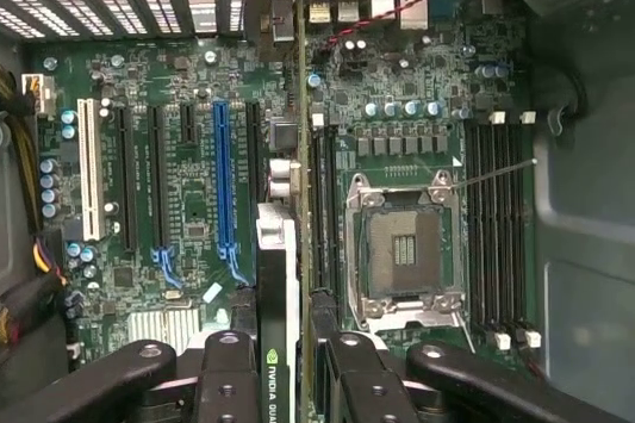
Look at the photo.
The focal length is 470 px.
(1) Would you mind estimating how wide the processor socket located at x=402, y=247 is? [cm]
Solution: 7.7 cm
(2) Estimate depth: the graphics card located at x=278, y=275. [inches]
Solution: 5.2 in
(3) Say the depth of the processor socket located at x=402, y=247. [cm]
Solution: 30.7 cm
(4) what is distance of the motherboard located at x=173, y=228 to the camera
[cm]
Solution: 29.8 cm
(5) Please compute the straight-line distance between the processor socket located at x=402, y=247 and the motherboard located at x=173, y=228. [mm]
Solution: 149 mm
